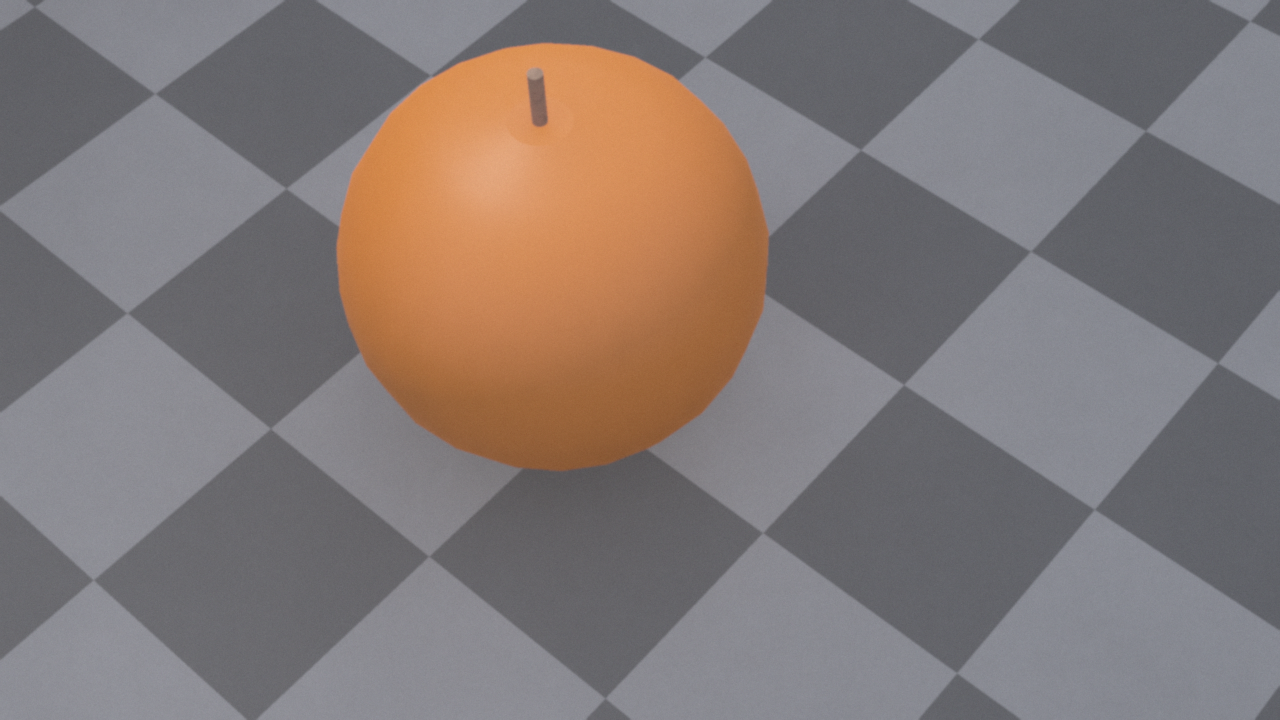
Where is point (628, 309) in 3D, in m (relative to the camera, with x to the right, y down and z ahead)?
(-0.002, -0.008, 0.269)

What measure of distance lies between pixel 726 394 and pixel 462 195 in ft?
0.246

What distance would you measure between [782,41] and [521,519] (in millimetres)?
125

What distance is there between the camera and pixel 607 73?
0.283 m

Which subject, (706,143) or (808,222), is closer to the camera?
(706,143)

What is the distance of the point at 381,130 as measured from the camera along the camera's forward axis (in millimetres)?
290

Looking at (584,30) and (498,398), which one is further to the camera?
(584,30)

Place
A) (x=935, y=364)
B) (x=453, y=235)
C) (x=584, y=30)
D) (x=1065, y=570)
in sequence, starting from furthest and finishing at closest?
(x=584, y=30) → (x=935, y=364) → (x=1065, y=570) → (x=453, y=235)

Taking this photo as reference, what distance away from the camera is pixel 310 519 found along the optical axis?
0.311 meters

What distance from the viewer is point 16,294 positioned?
1.121 ft

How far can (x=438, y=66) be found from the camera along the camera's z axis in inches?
14.72

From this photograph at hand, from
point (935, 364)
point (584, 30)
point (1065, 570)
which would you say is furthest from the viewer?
point (584, 30)

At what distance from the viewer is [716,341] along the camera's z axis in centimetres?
28.2

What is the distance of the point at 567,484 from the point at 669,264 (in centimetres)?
5.8

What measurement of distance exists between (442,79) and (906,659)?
0.393 ft

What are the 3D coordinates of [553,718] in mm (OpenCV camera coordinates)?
(-14, 57, 288)

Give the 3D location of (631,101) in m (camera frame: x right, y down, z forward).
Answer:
(-0.001, -0.040, 0.279)

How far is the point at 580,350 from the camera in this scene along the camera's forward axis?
27.0 centimetres

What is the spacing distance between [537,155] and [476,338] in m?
0.029

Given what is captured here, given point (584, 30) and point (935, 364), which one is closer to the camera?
point (935, 364)

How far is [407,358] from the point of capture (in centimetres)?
27.9

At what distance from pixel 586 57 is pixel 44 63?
0.148 m

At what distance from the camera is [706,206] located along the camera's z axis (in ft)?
0.908
